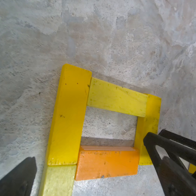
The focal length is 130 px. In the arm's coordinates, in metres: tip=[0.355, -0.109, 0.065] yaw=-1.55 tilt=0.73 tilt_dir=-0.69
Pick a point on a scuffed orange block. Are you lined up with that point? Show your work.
Scuffed orange block: at (108, 163)
Where the gripper would land, going straight down: (78, 144)
Offset right in the image ~ 0.035 m
Offset up in the image ~ -0.026 m
Image right, in the arm's axes = (cos(yaw), sin(yaw)) = (cos(-1.55), sin(-1.55)) = (0.021, -1.000)
Image up, in the arm's axes = (-sin(yaw), cos(yaw)) = (1.000, 0.021)
Move = offset right * image right + offset up * image up = 0.035 * (0.021, -1.000) + (-0.026) * (1.000, 0.021) = (-0.025, -0.036) m
New position = tip + move = (0.355, -0.109) + (-0.025, -0.036) = (0.330, -0.145) m
Distance to move = sqrt((-0.025)**2 + (-0.036)**2) = 0.044 m
Lined up (within 0.02 m)? 0.044 >= 0.02, so no
